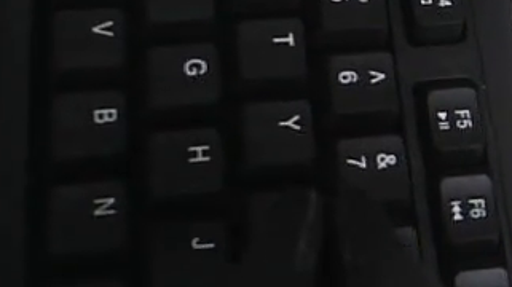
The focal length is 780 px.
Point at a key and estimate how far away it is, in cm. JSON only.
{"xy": [88, 216], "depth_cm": 15.4}
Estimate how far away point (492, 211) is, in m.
0.162
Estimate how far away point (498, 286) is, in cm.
15.7
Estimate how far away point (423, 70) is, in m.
0.174
